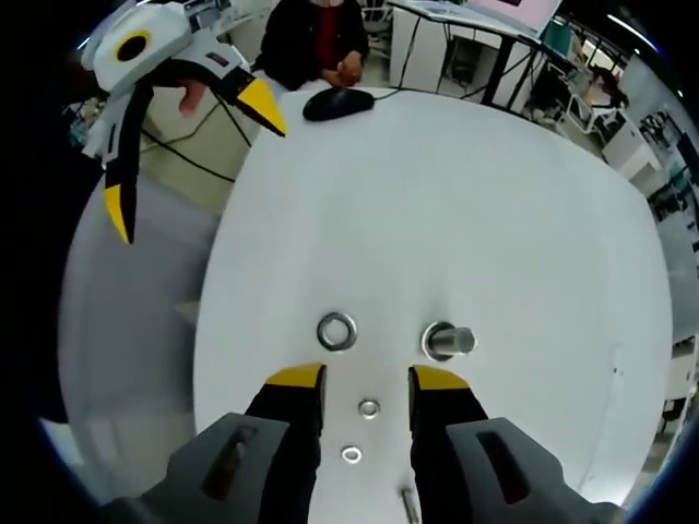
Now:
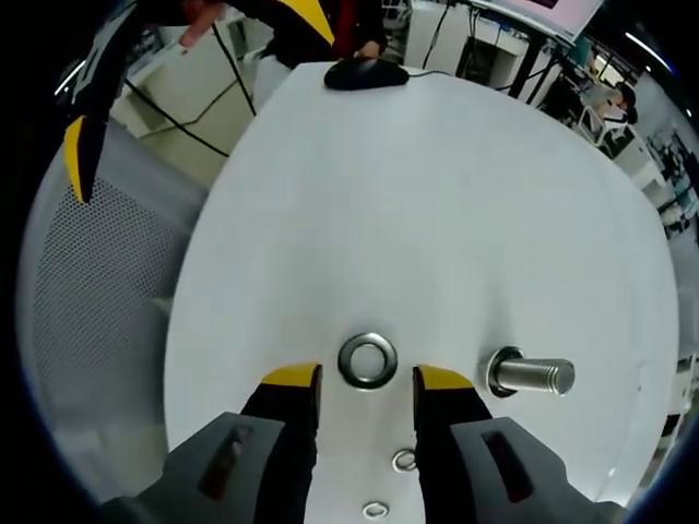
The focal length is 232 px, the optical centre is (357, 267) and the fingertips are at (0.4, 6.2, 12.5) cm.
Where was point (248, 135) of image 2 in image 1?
[246, 167]
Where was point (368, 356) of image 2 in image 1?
[336, 327]
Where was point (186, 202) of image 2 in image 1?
[200, 226]
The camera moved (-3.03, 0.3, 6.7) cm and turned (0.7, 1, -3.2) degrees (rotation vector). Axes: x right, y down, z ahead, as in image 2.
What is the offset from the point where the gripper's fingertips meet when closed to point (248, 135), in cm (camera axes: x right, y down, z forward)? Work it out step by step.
Match in image 1: (246, 167)
Lens distortion: too large to triangulate
Estimated depth: about 19.8 cm
Right of the camera: about -11.6 cm
Down from the camera: about -13.9 cm
From the fingertips = (right, down, depth) - fingertips = (-11.6, -13.9, 19.8) - (0.4, 6.2, 12.5) = (-12.0, -20.1, 7.3) cm
Would closing now pinch that exact spot? no
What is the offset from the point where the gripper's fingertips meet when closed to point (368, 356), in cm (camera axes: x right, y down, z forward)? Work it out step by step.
Match in image 1: (336, 327)
Lens distortion: small
Without the rotation = (336, 327) rotated by (-0.7, -1, 3.2) degrees = (328, 329)
Parallax in x = 328 - 368 = -40 px
Pixels from centre = 328 - 357 = -29 px
Depth = (focal length * move right - pixels from centre * move ahead) / parallax = (232 * (-3.03) - (-29) * 6.7) / (-40) = (-702.96 - (-194.3)) / (-40) = -508.66 / (-40) = 12.7 cm
Right of the camera: about 0.6 cm
Down from the camera: about 5.2 cm
From the fingertips = (right, down, depth) - fingertips = (0.6, 5.2, 12.7) - (0.4, 6.2, 12.5) = (0.2, -1.0, 0.2) cm
Would closing now pinch that exact spot? maybe
